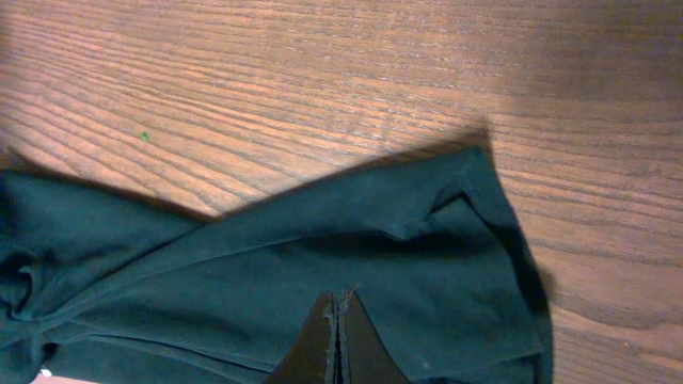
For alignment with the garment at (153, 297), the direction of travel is left.
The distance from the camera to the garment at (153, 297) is 28.4 centimeters.
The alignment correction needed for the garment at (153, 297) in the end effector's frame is 15.4 centimeters left and 12.7 centimeters down.
